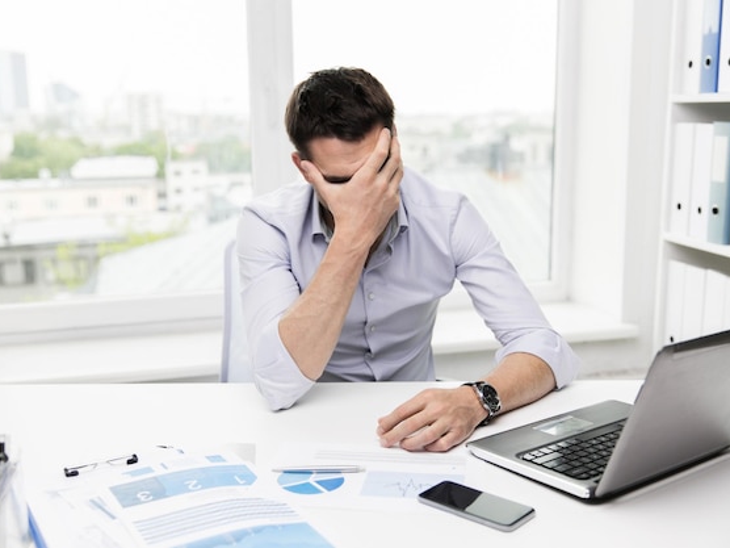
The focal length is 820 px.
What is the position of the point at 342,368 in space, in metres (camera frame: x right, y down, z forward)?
(-0.05, 0.20, 1.75)

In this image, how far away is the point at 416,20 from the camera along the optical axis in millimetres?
2581

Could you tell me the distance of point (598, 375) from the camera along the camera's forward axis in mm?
2613

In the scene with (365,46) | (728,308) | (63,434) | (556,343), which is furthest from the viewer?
(365,46)

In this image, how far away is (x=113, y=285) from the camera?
251cm

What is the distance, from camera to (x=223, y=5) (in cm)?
243

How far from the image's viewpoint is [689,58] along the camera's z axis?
2.21 metres

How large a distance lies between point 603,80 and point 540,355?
144 cm

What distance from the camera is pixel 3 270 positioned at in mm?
2413

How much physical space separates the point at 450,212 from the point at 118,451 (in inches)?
33.9

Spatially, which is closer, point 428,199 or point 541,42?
point 428,199

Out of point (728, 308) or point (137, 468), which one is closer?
point (137, 468)

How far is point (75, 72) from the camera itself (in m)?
2.36

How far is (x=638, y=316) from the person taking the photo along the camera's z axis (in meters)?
2.60

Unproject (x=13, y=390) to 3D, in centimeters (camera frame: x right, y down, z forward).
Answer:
(-64, 21, 149)

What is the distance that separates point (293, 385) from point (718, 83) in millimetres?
1430

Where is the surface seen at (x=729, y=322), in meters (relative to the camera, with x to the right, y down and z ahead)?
(0.94, 0.13, 2.13)

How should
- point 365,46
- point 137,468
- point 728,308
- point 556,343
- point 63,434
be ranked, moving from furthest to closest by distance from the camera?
1. point 365,46
2. point 728,308
3. point 556,343
4. point 63,434
5. point 137,468

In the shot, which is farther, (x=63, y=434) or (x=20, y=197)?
(x=20, y=197)

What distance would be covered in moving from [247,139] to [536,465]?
5.47ft

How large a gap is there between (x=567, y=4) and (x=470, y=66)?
0.38m

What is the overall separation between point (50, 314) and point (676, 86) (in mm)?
1907

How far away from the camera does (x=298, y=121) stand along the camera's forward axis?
5.20 ft
